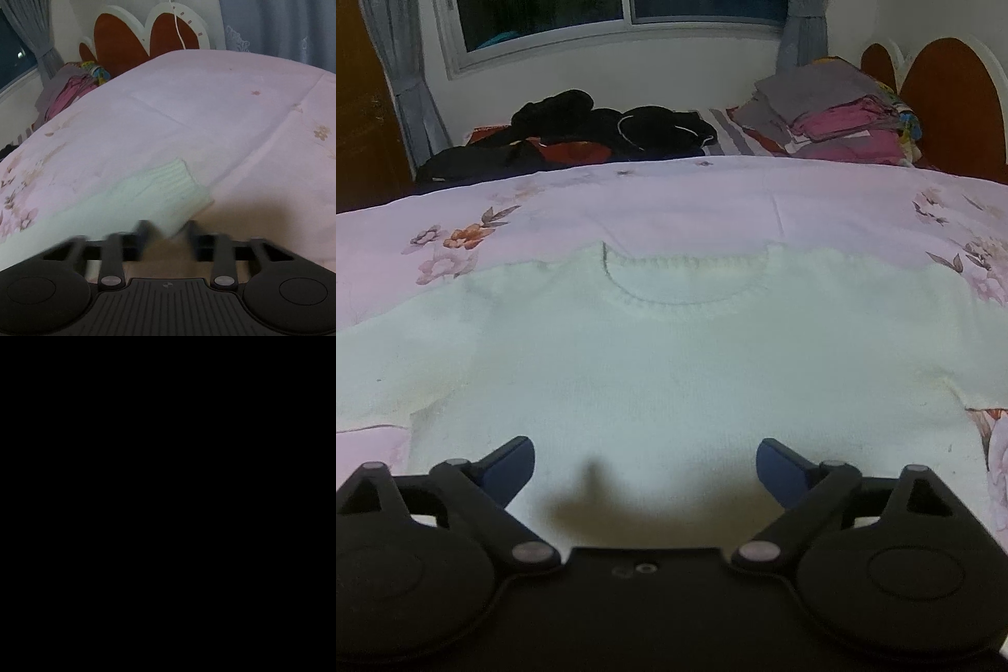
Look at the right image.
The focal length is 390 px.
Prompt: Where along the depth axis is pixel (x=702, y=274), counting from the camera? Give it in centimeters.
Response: 30.8 cm.

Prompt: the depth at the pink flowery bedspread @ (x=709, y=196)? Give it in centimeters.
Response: 39.6 cm.

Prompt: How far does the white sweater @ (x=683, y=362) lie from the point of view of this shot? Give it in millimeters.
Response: 246 mm.

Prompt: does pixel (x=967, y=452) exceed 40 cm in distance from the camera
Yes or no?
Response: No.

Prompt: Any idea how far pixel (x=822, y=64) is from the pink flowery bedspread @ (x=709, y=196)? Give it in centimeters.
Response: 149.2 cm.

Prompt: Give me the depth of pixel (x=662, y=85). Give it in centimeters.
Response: 155.0 cm.

